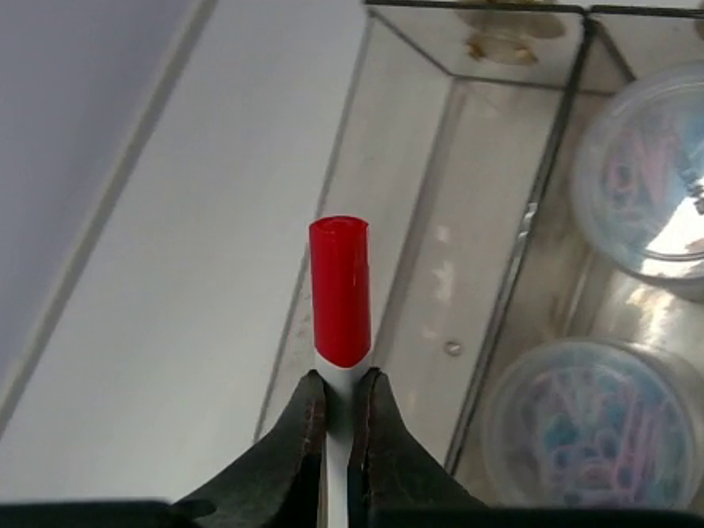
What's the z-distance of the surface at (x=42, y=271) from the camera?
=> about 45.9cm
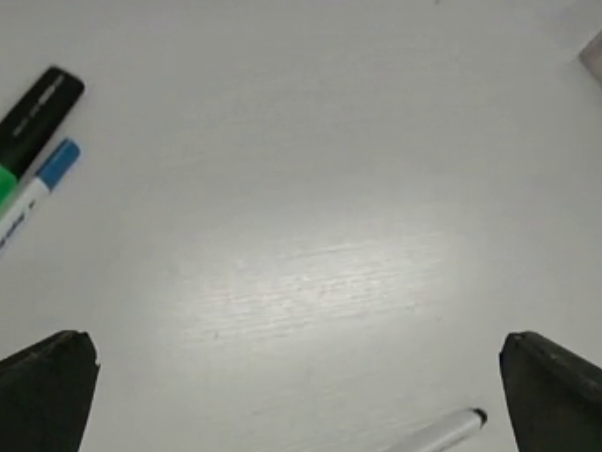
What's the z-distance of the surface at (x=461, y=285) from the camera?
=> about 42.7cm
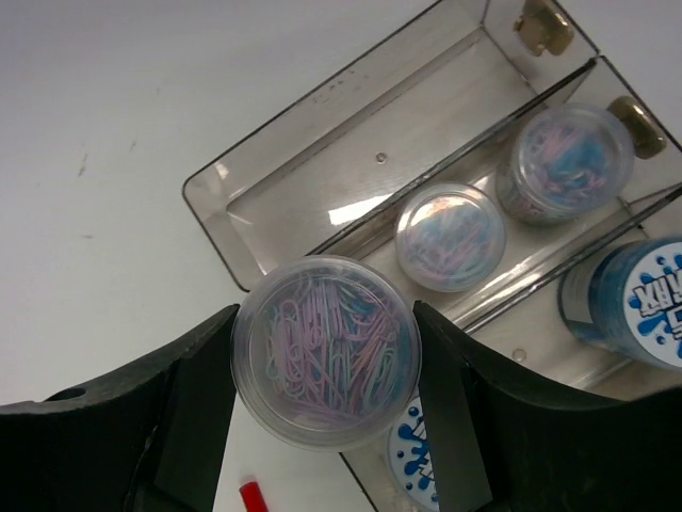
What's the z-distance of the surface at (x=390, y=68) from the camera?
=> about 26.7cm
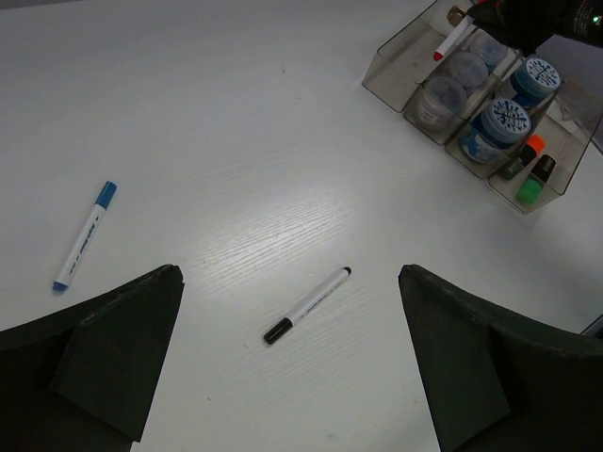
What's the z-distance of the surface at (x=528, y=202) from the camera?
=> about 50.9cm
